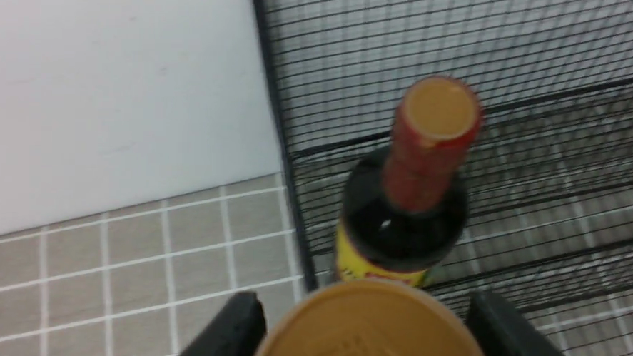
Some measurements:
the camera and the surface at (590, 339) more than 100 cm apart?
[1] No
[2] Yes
1
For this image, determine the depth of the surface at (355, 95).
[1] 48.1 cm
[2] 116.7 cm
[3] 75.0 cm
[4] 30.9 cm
1
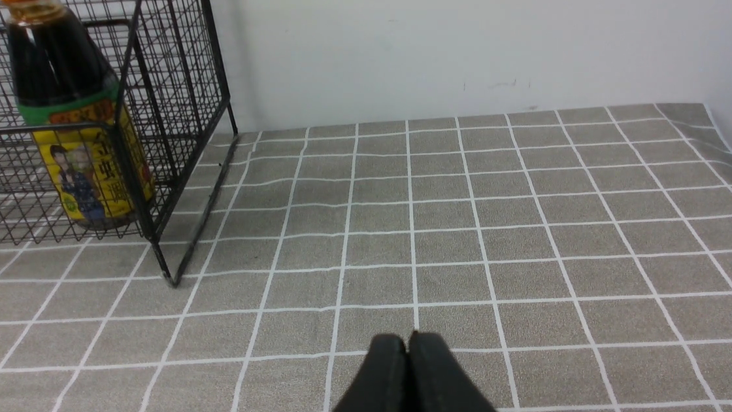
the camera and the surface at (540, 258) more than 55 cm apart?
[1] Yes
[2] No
2
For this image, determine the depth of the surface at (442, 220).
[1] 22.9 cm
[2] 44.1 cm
2
